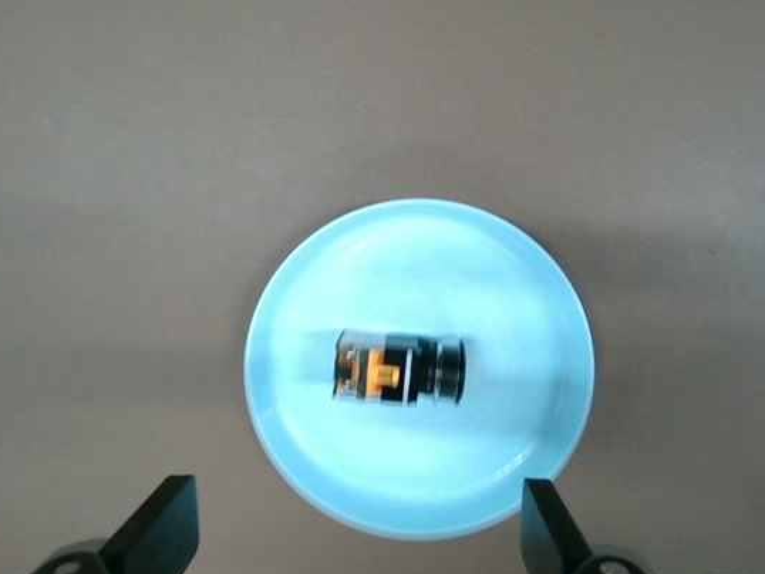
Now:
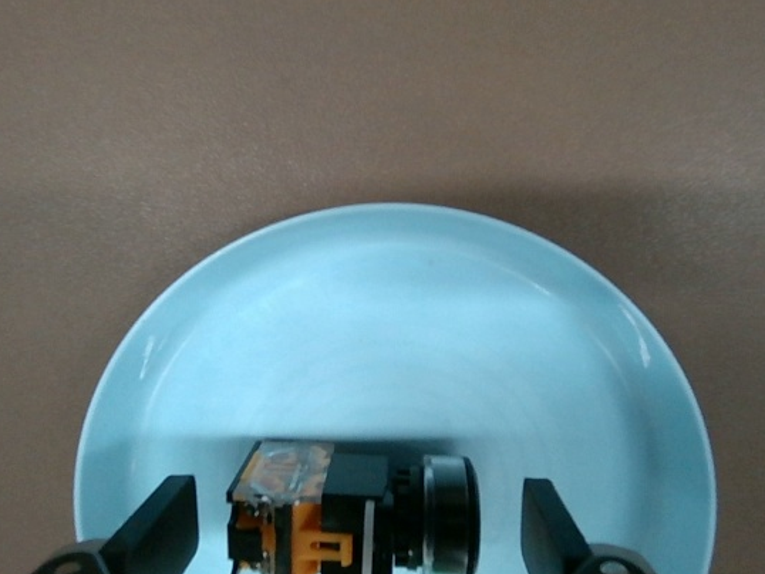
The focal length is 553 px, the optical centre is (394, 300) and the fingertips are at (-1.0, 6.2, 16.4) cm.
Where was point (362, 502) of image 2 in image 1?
[406, 352]
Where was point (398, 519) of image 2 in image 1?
[423, 366]
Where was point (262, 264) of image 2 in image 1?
[354, 230]
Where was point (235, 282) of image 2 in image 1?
[339, 238]
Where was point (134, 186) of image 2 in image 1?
[283, 184]
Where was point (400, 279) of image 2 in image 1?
[430, 243]
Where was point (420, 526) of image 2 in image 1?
[434, 371]
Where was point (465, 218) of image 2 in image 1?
[468, 211]
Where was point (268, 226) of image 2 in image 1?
[357, 210]
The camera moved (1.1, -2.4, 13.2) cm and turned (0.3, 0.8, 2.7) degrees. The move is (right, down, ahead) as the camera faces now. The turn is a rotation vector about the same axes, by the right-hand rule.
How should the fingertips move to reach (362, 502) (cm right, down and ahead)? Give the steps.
Match in image 1: (406, 352)
Lens distortion: small
Without the rotation = (406, 352) rotated by (-0.3, -0.8, -2.7) degrees = (401, 354)
Disparity in y = 354 − 502 = -148 px
Pixels from centre = 354 − 300 = 54 px
Depth = (focal length × move down − pixels from centre × move ahead) ÷ disparity = (553 × (-2.4) − 54 × 13.2) ÷ (-148) = (-1327.2 − 712.8) ÷ (-148) = -2040 ÷ (-148) = 13.8 cm
Right of the camera = (x − centre x) × depth ÷ focal length = (362 − 394) × 13.8 ÷ 553 = -0.8 cm
Down from the camera = (y − centre y) × depth ÷ focal length = (502 − 300) × 13.8 ÷ 553 = 5.0 cm
From the fingertips = (right, down, depth) − fingertips = (-0.8, 5.0, 13.8) − (-1.0, 6.2, 16.4) = (0.2, -1.2, -2.6) cm
Between the fingers? maybe
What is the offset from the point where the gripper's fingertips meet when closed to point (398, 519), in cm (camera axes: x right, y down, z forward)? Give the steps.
Match in image 1: (423, 366)
Lens distortion: small
Without the rotation = (423, 366) rotated by (-0.3, -0.8, -2.7) degrees = (418, 368)
Disparity in y = 368 − 519 = -151 px
Pixels from centre = 368 − 300 = 68 px
Depth = (focal length × move down − pixels from centre × move ahead) ÷ disparity = (553 × (-2.4) − 68 × 13.2) ÷ (-151) = (-1327.2 − 897.6) ÷ (-151) = -2224.8 ÷ (-151) = 14.7 cm
Right of the camera = (x − centre x) × depth ÷ focal length = (398 − 394) × 14.7 ÷ 553 = 0.1 cm
Down from the camera = (y − centre y) × depth ÷ focal length = (519 − 300) × 14.7 ÷ 553 = 5.8 cm
From the fingertips = (right, down, depth) − fingertips = (0.1, 5.8, 14.7) − (-1.0, 6.2, 16.4) = (1.1, -0.4, -1.7) cm
Between the fingers? yes
